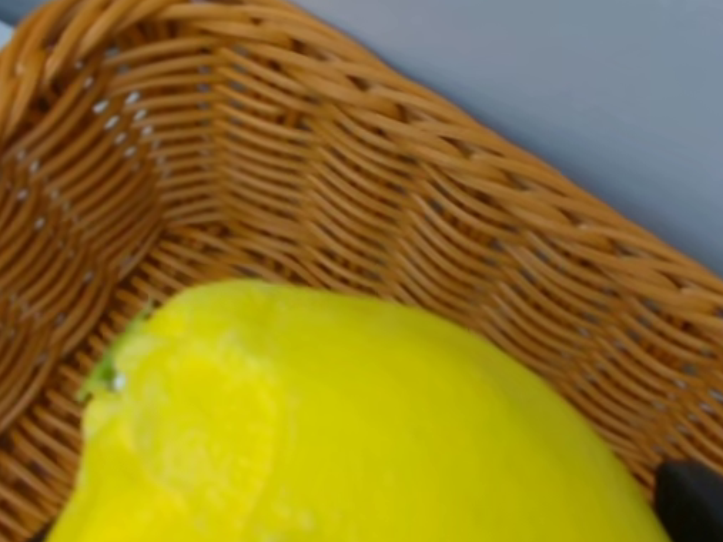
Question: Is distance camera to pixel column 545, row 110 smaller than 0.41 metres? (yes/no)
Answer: yes

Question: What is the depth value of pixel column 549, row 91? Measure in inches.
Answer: 8.8

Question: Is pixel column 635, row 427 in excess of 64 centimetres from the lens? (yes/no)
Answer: no

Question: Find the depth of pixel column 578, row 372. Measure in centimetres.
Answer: 25.6

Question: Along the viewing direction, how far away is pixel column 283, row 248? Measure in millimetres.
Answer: 274

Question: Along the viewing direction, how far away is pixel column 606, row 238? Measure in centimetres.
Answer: 23.2

